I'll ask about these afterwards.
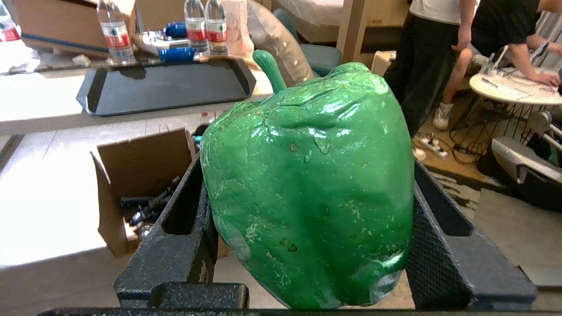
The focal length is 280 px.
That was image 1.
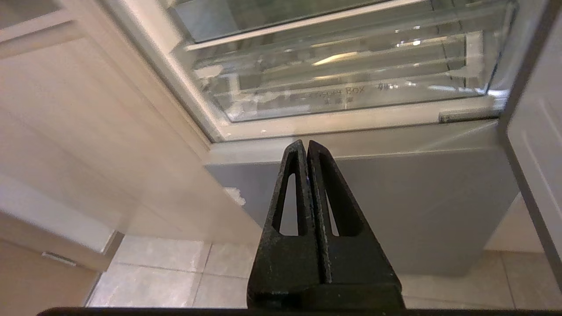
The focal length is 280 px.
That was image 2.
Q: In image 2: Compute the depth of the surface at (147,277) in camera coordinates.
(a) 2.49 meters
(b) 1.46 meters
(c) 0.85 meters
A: b
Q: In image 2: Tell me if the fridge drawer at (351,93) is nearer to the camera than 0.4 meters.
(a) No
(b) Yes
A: a
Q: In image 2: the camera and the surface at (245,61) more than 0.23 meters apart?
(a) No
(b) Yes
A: b
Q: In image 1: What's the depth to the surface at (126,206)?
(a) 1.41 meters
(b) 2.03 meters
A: a
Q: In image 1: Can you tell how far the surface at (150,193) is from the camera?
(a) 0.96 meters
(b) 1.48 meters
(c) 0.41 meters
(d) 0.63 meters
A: b
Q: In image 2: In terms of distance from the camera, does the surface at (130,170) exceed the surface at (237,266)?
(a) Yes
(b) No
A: b
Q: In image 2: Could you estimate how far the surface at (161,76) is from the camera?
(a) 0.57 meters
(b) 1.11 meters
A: a
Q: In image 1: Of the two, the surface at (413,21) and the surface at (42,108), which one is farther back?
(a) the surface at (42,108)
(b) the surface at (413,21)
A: b
